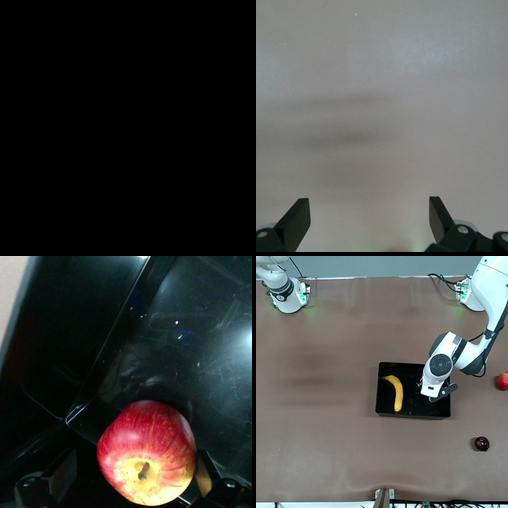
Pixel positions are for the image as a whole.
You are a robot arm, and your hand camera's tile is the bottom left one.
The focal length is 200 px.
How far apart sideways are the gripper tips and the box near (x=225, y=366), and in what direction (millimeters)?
75 millimeters to the right, approximately.
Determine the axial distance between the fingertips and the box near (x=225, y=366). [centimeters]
Still 1.2 centimeters.
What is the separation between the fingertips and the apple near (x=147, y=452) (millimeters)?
I'd put it at 43 millimeters.
